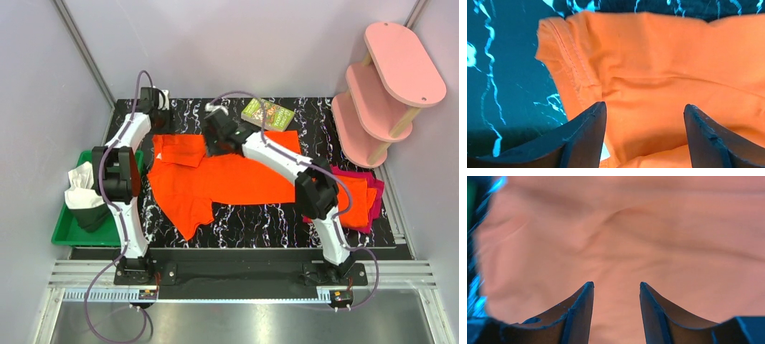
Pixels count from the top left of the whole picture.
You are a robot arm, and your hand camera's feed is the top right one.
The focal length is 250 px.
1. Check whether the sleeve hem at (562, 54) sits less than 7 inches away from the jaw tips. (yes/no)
yes
